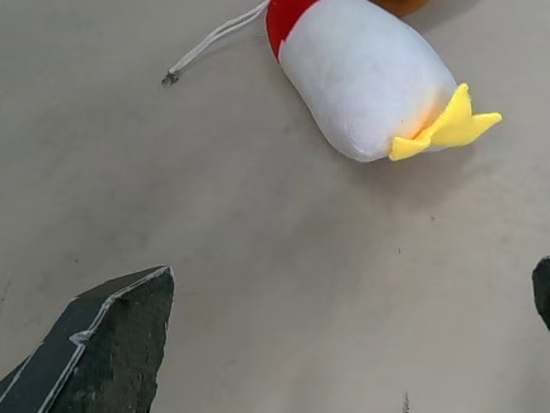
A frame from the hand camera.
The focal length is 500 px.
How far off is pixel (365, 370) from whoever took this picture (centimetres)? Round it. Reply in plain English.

In camera coordinates, pixel (365, 370) has a depth of 18 cm.

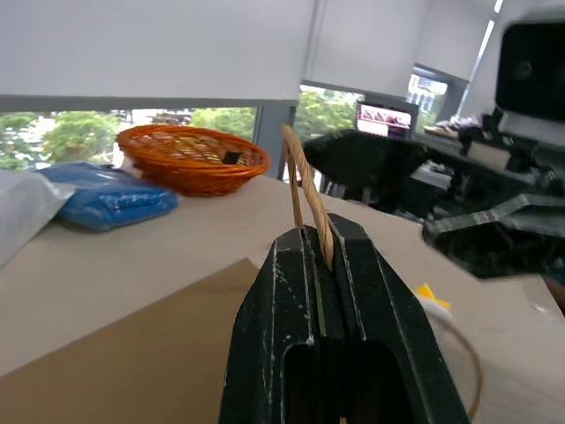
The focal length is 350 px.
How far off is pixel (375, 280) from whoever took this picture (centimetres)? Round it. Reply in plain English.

In camera coordinates, pixel (375, 280) has a depth of 7 cm.

